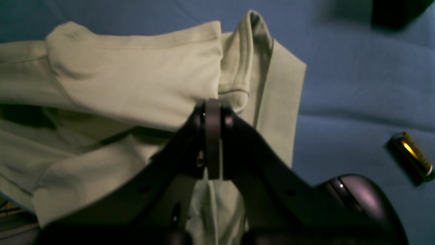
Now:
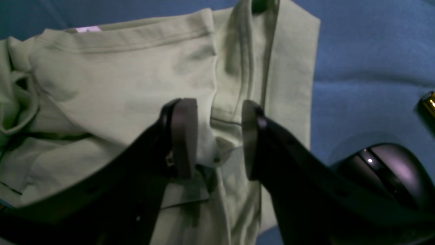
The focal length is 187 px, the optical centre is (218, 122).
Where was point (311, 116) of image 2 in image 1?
[294, 145]
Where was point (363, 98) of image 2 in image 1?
[340, 133]
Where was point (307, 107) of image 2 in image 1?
[291, 137]
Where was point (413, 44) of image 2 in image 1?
[389, 89]
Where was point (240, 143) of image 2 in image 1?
hidden
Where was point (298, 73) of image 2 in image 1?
[285, 107]
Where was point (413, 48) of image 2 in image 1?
[388, 92]
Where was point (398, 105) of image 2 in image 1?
[370, 142]
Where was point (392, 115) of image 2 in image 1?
[364, 150]
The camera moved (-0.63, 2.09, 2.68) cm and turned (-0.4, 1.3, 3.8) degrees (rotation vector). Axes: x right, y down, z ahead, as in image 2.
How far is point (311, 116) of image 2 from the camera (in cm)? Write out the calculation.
Same point in image 1: (294, 145)
Lens distortion: small
Corrected for the turn = (294, 145) rotated by (0.4, -1.3, -3.8) degrees = (290, 139)
Shift in y = 139 - 116 = 23 px
Pixels from centre = 139 - 122 = 17 px
Depth = (focal length × move down - pixels from centre × move ahead) / shift = (187 × 2.09 - 17 × 2.68) / 23 = (390.83 - 45.56) / 23 = 345.27 / 23 = 15.0 cm
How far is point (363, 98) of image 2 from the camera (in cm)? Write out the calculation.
Same point in image 1: (340, 133)
Lens distortion: small
Corrected for the turn = (340, 133) rotated by (0.4, -1.3, -3.8) degrees = (334, 124)
Shift in x = 334 - 363 = -29 px
Pixels from centre = 334 - 218 = 116 px
Depth = (focal length × move right - pixels from centre × move ahead) / shift = (187 × (-0.63) - 116 × 2.68) / (-29) = (-117.81 - 310.88) / (-29) = -428.69 / (-29) = 14.8 cm
